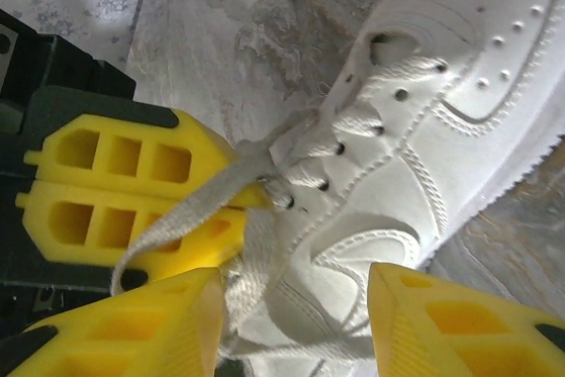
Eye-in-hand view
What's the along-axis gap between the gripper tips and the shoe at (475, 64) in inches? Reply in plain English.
1.6in more.

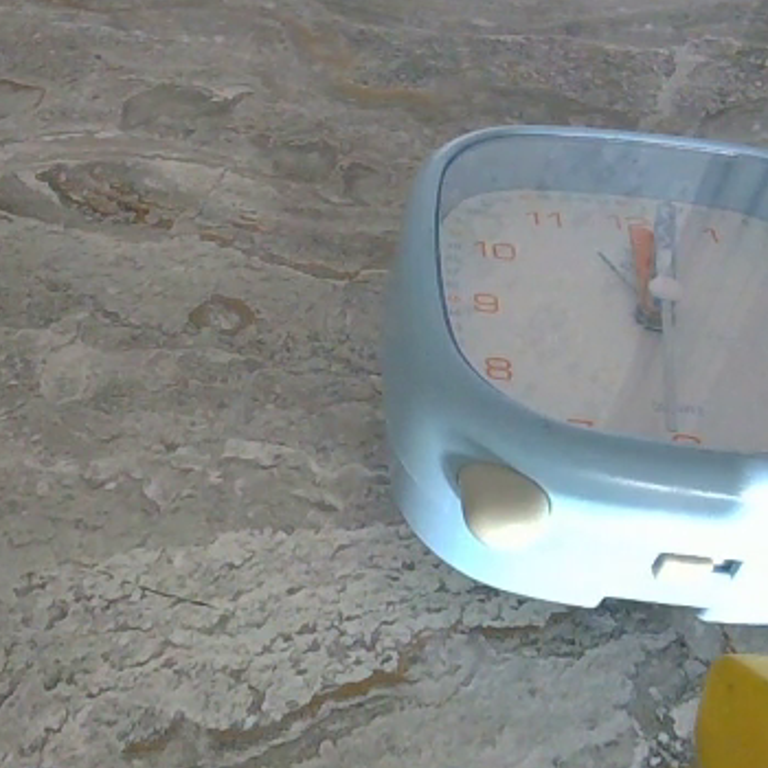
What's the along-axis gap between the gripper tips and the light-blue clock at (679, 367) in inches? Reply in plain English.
2.2in more.

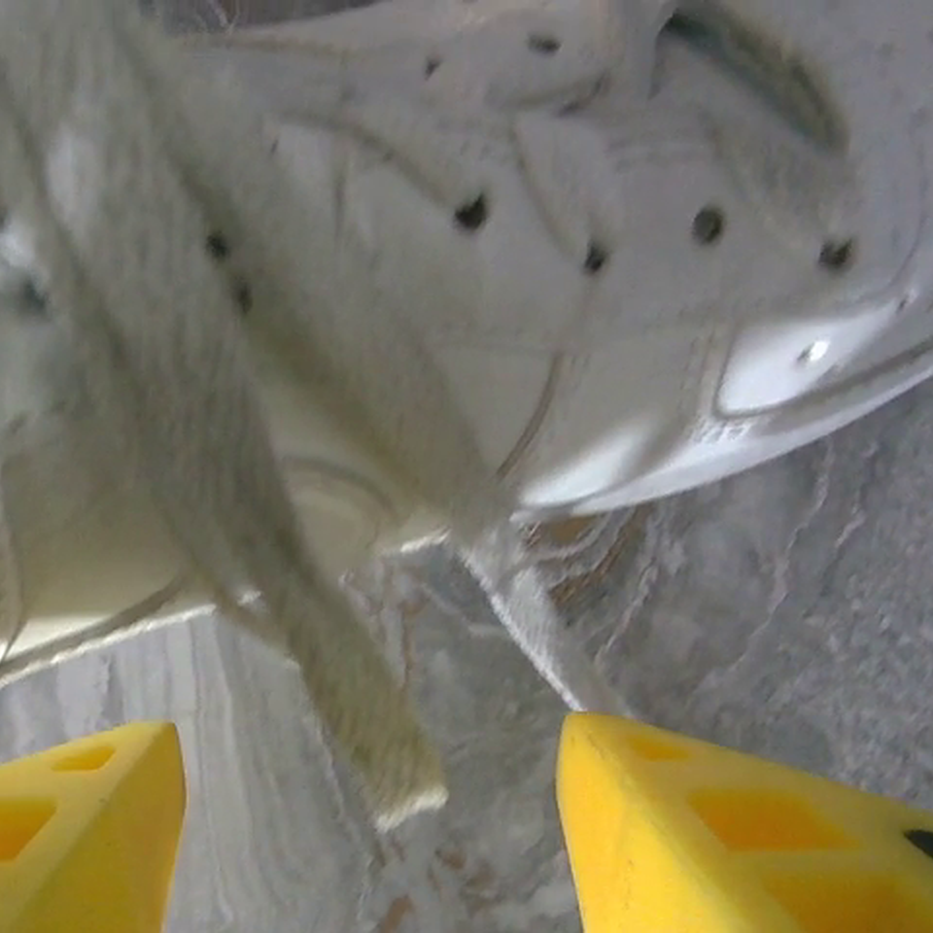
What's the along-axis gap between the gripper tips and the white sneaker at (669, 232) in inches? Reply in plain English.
0.3in more.

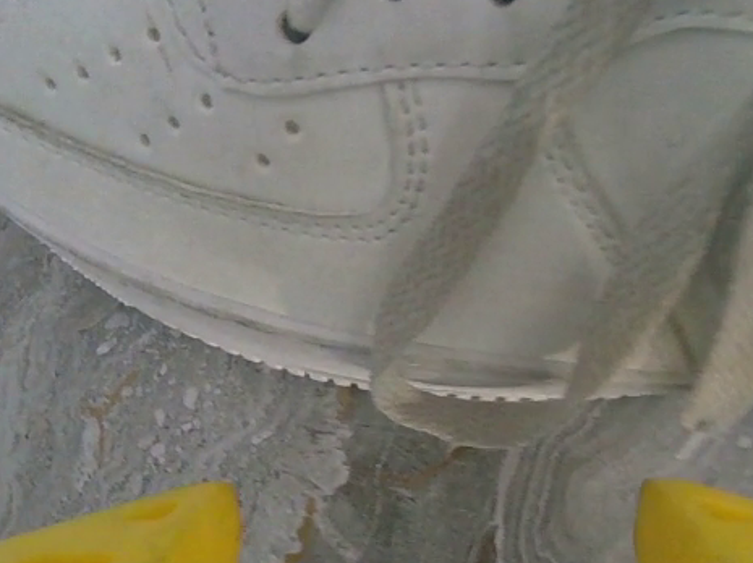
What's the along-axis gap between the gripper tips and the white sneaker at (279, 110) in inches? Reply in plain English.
0.5in more.

